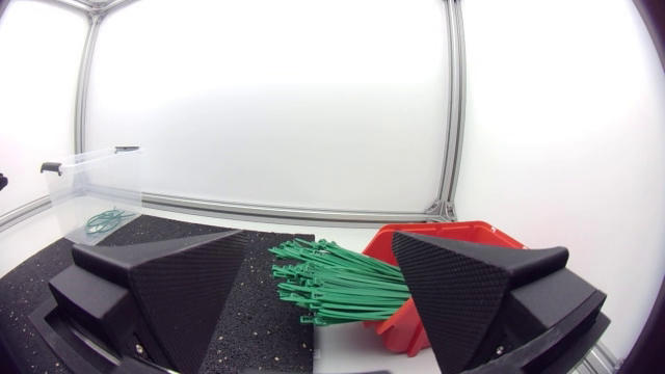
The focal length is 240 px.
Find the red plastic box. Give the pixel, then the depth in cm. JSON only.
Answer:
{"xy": [411, 330], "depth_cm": 20.6}

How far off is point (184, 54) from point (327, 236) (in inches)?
26.13

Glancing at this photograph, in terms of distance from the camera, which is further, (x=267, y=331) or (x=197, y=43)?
(x=197, y=43)

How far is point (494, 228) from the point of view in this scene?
0.30 m

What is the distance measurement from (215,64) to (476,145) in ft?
2.41

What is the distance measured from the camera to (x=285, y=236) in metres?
0.51

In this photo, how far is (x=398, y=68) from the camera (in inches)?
22.67

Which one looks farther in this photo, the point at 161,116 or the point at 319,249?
the point at 161,116

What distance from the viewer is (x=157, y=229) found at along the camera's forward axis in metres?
0.45

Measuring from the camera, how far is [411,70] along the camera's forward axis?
0.58 meters

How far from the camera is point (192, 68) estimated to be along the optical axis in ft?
1.84

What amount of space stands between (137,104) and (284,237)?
643mm

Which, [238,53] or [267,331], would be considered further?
[238,53]

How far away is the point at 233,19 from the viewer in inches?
21.13

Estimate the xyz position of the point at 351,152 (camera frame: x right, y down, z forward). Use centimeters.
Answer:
(7.7, -6.1, 62.1)

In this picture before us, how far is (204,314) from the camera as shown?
63 millimetres

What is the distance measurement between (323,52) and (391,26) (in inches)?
8.36

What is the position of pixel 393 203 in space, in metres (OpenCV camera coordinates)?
(0.201, 0.079, 0.651)
